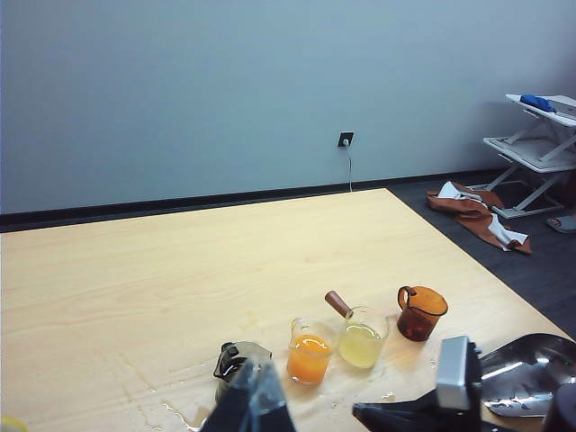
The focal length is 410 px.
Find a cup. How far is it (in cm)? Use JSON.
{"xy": [423, 305], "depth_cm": 60.6}
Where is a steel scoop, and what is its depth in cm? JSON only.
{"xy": [525, 371], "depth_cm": 56.6}
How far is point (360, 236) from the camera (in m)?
0.819
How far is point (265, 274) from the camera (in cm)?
67.1
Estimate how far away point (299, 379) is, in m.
0.512
